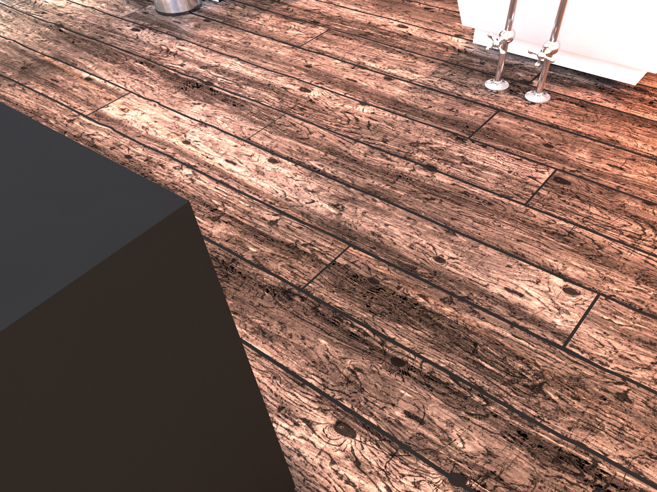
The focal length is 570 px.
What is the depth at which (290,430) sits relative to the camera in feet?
3.96

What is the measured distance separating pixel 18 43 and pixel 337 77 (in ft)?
4.91

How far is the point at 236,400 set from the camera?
2.36 feet

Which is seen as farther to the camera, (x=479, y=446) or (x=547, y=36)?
(x=547, y=36)

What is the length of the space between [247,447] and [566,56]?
1.89 metres

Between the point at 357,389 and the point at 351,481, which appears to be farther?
the point at 357,389

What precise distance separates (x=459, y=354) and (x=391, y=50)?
1.49 meters

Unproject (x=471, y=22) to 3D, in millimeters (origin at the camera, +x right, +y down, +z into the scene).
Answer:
(549, -948, 2188)

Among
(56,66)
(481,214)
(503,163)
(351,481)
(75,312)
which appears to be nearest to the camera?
(75,312)

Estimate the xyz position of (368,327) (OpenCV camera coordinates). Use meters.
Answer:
(0.10, 0.14, 1.37)

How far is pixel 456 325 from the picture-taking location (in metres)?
1.36

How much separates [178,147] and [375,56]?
0.90m

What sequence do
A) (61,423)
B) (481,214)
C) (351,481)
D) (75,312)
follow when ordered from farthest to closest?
(481,214) > (351,481) > (61,423) > (75,312)

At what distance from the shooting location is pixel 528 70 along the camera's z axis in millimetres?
2148

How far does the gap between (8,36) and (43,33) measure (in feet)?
0.53

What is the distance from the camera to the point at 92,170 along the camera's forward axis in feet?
1.63

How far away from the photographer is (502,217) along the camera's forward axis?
160cm

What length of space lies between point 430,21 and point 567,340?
67.5 inches

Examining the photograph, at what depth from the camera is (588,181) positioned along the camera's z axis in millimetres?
1682

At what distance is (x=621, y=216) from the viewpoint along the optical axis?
1.57 meters

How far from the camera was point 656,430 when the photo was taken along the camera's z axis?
1.16m

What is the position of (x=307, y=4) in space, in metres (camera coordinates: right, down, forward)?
(-0.10, -1.25, 2.68)

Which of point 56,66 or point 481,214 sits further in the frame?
point 56,66
